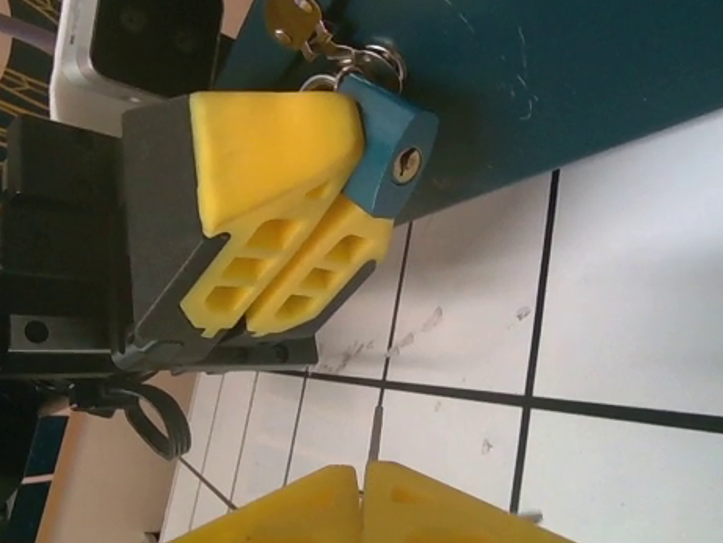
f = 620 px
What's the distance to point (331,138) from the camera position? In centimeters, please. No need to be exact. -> 13 centimeters
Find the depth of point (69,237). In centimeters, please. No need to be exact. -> 16 centimeters
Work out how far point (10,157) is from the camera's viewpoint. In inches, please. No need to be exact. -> 6 inches
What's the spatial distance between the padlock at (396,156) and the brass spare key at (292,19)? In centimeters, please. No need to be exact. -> 4 centimeters
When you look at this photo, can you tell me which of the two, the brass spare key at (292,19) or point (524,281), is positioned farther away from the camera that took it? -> point (524,281)
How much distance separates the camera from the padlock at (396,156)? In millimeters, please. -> 131 millimeters
